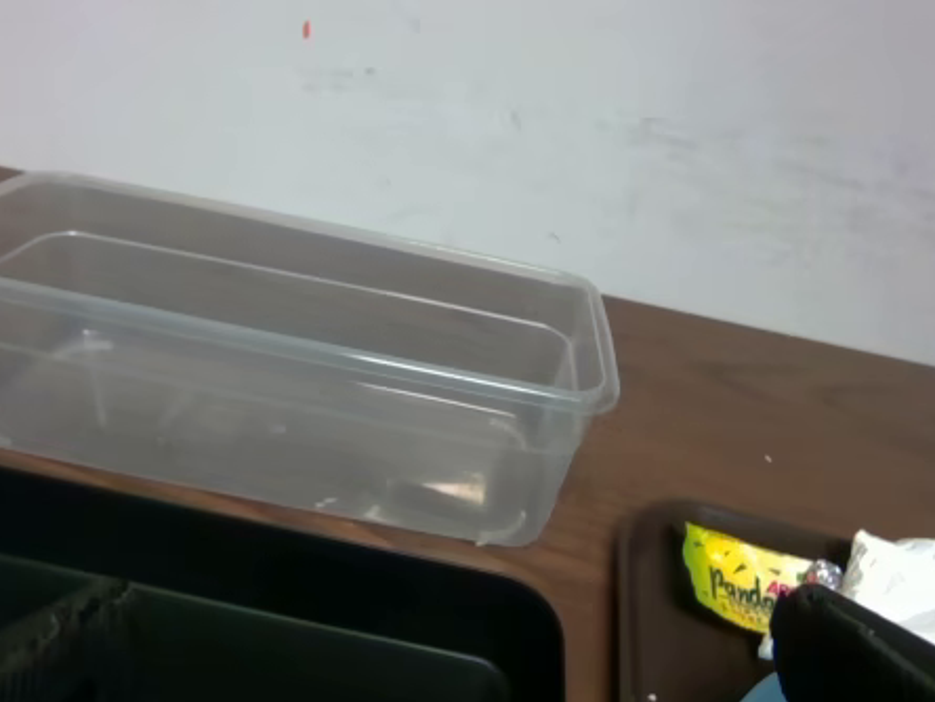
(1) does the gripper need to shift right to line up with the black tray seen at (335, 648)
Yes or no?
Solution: No
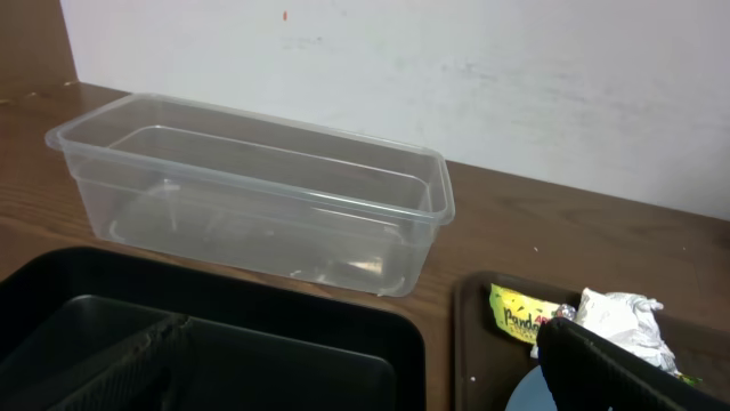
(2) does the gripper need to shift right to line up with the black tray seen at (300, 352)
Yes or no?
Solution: No
